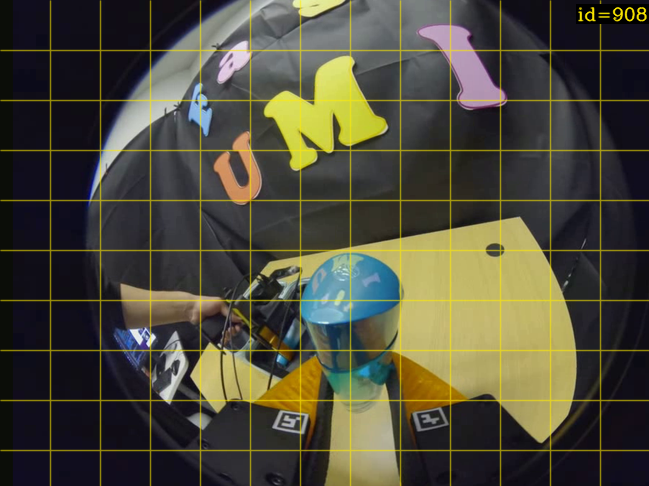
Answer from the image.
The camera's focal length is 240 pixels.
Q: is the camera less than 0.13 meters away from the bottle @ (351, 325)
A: Yes
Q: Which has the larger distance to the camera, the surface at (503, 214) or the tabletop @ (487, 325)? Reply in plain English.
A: Of the pair the surface at (503, 214) and the tabletop @ (487, 325), the one farther out is the surface at (503, 214).
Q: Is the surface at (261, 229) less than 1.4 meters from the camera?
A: Yes
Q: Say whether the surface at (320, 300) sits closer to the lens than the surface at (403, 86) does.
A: Yes
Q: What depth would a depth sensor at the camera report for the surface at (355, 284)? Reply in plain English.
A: Looking through the camera, the surface at (355, 284) is about 0.076 meters away.
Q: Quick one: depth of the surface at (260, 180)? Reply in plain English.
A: The surface at (260, 180) lies at roughly 0.792 meters from the camera.
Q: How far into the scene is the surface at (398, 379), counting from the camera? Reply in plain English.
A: The distance between the lens and the surface at (398, 379) is 0.096 meters.
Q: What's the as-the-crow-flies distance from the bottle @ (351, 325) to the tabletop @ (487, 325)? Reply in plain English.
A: The bottle @ (351, 325) and the tabletop @ (487, 325) are 0.372 meters apart.
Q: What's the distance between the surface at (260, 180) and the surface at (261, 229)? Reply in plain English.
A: The surface at (260, 180) and the surface at (261, 229) are 0.217 meters apart.
